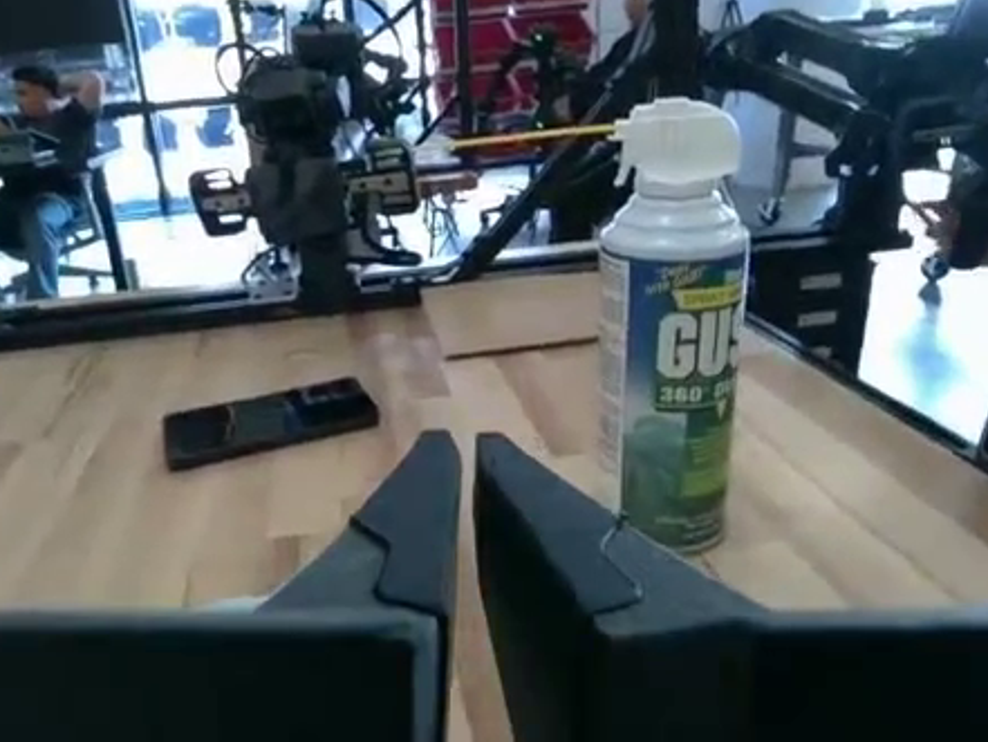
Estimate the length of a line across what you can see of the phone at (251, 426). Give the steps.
Actual span ≈ 14.4 cm
Opposite edges: (163, 445), (373, 400)
Span in pixels = √((373 - 163)² + (445 - 400)²) = 215 px
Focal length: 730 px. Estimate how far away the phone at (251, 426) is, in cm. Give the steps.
Distance = focal length · actual span / span in pixels = 730 · 14.4 / 215 = 48.9 cm
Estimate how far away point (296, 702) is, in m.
0.04
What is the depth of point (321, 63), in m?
0.55
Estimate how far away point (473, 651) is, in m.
0.32
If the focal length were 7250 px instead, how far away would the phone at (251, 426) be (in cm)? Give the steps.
Distance = focal length · actual span / span in pixels = 7250 · 14.4 / 215 = 485.6 cm
